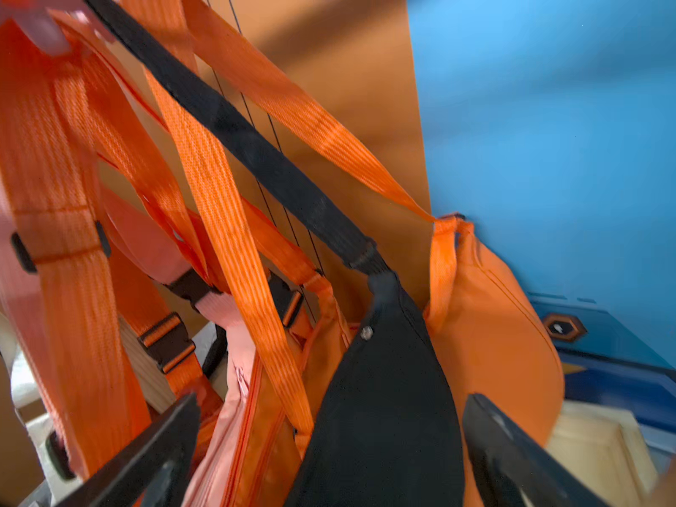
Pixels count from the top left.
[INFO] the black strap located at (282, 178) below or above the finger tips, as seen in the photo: Above
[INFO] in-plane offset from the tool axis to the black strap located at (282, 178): Left by 2.9 cm; up by 4.9 cm
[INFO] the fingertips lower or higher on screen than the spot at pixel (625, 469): Higher
